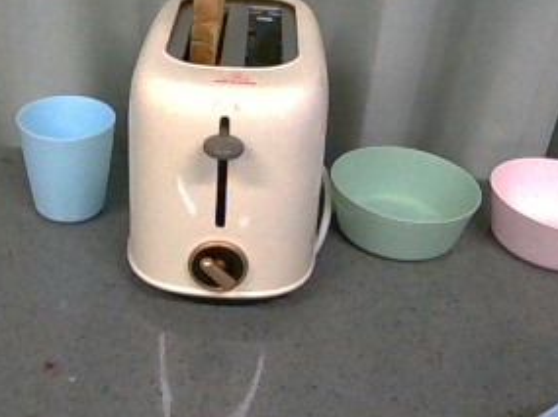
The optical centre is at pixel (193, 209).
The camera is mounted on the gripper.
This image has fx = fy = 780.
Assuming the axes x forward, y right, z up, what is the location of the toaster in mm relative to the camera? (503, 24, 2)
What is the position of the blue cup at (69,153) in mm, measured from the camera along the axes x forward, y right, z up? (611, -96, 44)
